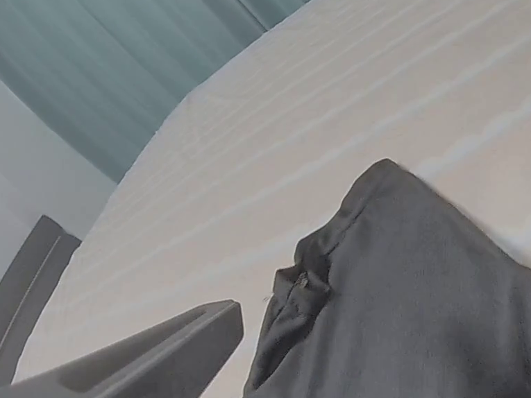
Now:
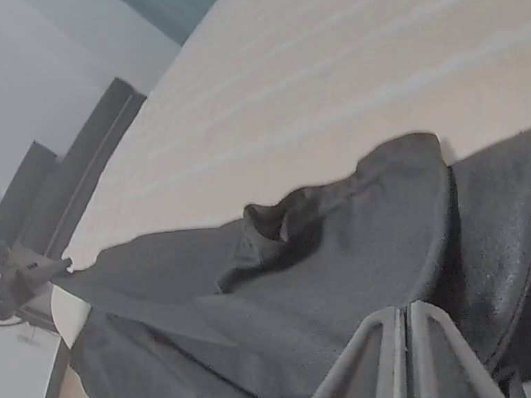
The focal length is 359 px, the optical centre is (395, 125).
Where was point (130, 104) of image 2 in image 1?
[59, 246]
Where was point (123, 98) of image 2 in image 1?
[50, 239]
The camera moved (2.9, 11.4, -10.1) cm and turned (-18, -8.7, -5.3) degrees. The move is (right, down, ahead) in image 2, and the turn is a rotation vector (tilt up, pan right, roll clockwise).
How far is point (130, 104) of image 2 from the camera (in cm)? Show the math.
Match in image 1: (59, 246)
Lens distortion: too large to triangulate
Depth by eye ≈ 206.9 cm
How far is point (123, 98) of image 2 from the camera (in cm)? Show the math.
Match in image 1: (50, 239)
Lens distortion: too large to triangulate
Depth by eye ≈ 204.3 cm
